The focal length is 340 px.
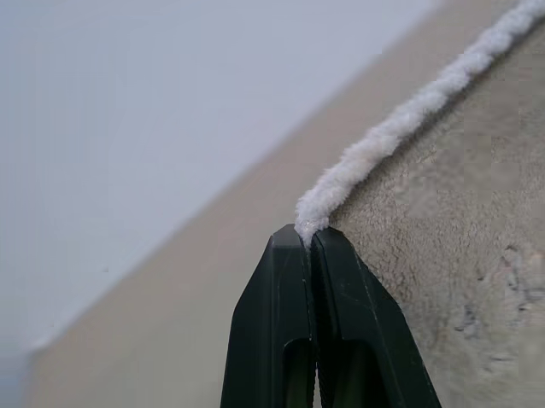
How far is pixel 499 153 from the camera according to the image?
0.11 metres

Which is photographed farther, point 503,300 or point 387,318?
point 503,300

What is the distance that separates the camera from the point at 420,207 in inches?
4.04

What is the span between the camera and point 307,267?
0.248 ft

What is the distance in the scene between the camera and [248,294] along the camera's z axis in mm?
70

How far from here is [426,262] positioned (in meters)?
0.10

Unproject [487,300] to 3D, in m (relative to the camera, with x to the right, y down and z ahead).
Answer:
(0.062, 0.028, 0.095)

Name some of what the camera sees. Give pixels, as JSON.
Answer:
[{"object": "cord", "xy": [376, 144]}]

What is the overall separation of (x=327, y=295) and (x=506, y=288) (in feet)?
0.21

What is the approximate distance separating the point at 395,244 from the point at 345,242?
0.03m

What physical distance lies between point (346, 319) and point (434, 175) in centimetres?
6.5

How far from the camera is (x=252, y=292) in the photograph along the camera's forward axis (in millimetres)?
70

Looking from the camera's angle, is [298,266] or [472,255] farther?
[472,255]

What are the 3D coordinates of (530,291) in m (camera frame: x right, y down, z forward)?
(0.074, 0.025, 0.095)

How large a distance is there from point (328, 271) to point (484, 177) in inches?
2.74

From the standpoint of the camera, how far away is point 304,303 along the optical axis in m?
0.07

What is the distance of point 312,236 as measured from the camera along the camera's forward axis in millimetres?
87

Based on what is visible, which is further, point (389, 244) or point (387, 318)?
point (389, 244)
